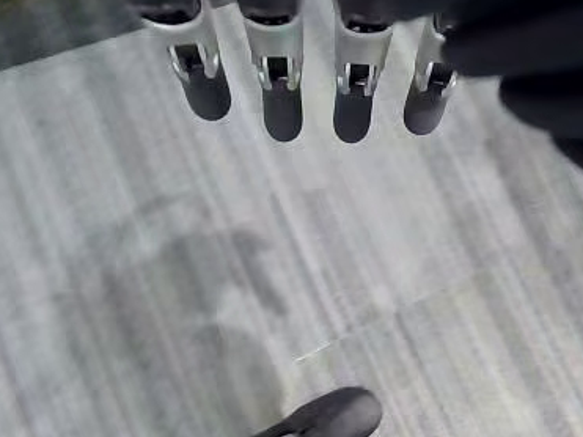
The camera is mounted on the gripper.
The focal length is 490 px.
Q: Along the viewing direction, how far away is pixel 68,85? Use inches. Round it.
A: around 26 inches
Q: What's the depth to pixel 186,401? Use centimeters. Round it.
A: around 57 centimeters
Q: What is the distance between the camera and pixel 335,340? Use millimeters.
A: around 600 millimeters
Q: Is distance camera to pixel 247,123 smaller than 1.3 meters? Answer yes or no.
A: yes
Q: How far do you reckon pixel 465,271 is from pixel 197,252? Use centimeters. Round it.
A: around 35 centimeters
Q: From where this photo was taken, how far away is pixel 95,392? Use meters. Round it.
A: around 0.57 meters
